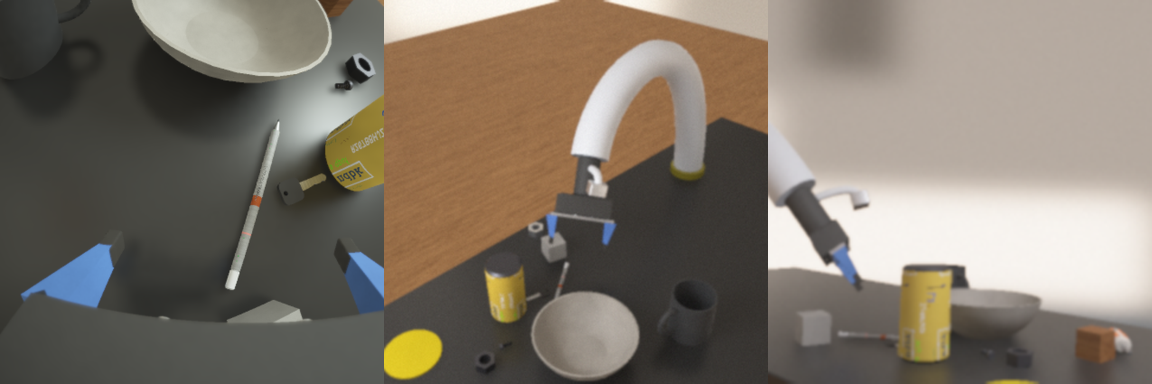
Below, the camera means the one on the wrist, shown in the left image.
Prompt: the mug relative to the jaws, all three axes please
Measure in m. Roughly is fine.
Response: left: 0.15 m, then up: 0.13 m, then forward: 0.06 m

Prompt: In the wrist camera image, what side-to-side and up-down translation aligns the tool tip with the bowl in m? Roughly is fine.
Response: right: 0.00 m, then up: 0.15 m

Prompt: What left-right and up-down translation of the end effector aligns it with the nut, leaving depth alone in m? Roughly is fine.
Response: right: 0.15 m, then up: 0.09 m

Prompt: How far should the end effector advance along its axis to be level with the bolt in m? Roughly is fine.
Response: 0.18 m

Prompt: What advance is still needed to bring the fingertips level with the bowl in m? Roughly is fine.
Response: 0.19 m

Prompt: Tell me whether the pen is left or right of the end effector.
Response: right

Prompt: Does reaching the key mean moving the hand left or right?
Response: right

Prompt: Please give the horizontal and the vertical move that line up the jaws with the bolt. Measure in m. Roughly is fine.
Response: right: 0.13 m, then up: 0.07 m

